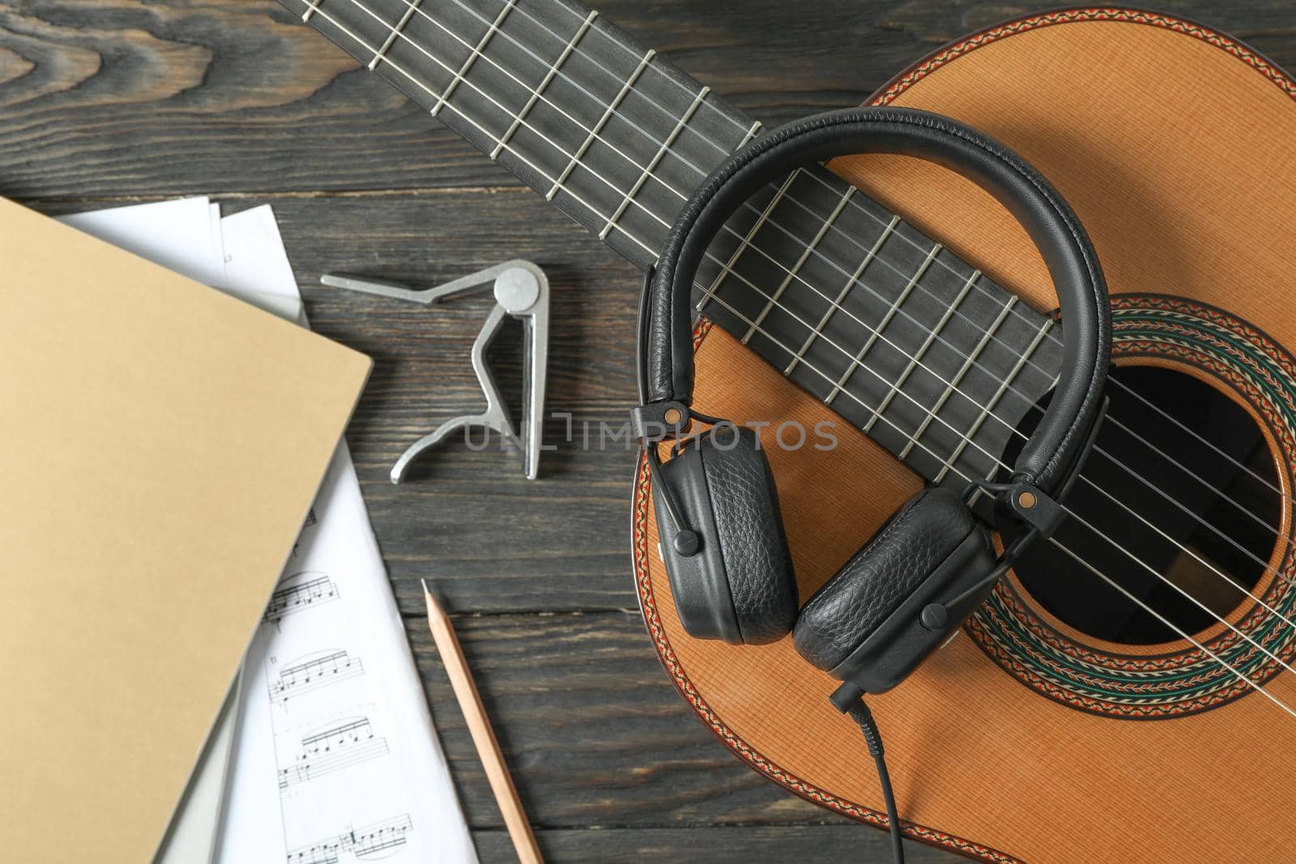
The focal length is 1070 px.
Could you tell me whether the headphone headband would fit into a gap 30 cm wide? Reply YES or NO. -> YES.
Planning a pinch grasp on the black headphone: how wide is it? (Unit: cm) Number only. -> 15.2
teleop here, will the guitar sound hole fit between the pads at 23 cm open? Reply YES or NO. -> YES.
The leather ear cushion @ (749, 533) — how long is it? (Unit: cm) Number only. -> 6.1
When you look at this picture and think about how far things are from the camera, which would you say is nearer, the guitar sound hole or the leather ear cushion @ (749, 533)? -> leather ear cushion
